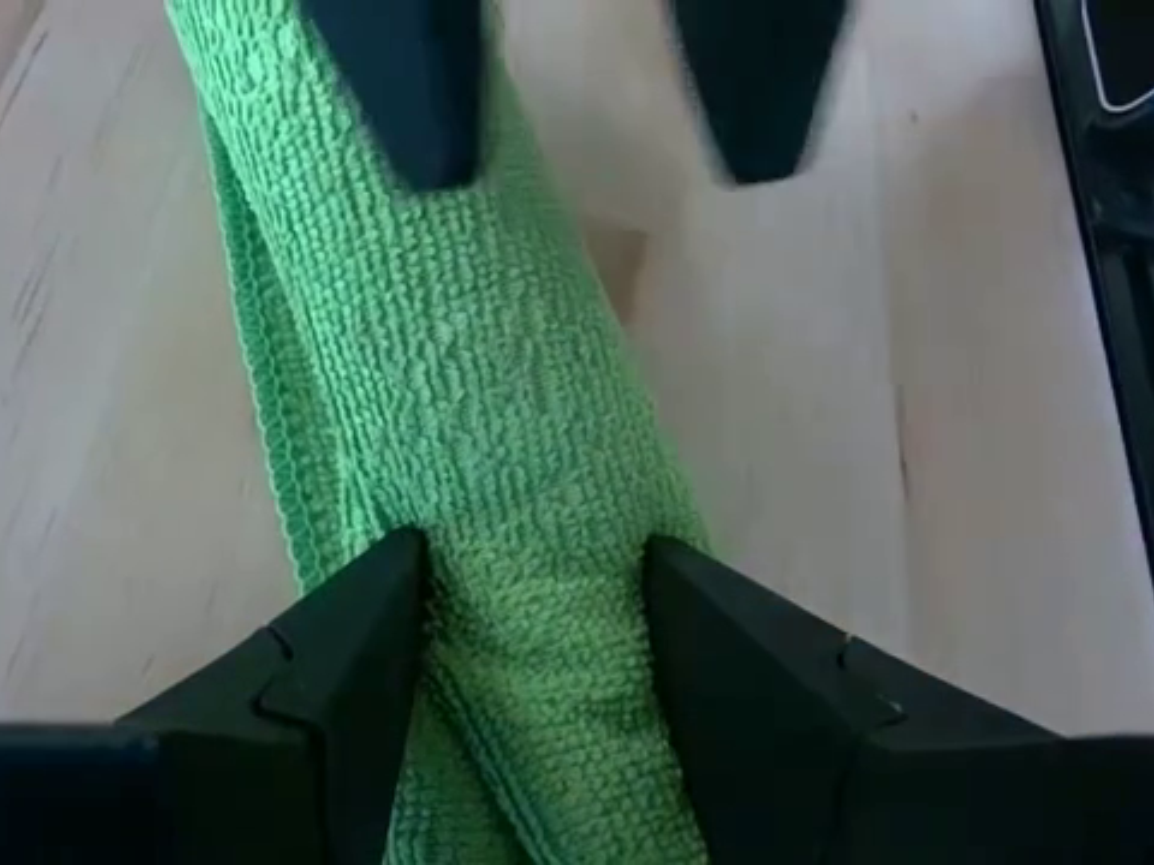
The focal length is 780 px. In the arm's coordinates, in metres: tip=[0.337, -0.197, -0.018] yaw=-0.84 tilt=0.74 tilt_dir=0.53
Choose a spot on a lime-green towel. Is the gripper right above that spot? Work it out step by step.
Lime-green towel: pixel (457, 416)
Where the gripper would land: (544, 575)
Offset right in the image ≈ -0.014 m
Offset up in the image ≈ 0.018 m
Image right, in the arm's axes = (cos(yaw), sin(yaw)) = (cos(-0.84), sin(-0.84)) = (0.667, -0.745)
Image up, in the arm's axes = (-sin(yaw), cos(yaw)) = (0.745, 0.667)
Move = offset right × image right + offset up × image up = -0.014 × (0.667, -0.745) + 0.018 × (0.745, 0.667) = (0.004, 0.022) m
Goal = tip + move = (0.337, -0.197) + (0.004, 0.022) = (0.341, -0.175) m
Length of the move = √(0.004² + 0.022²) = 0.022 m
Lined up (within 0.02 m)? 0.022 ≥ 0.02, so no
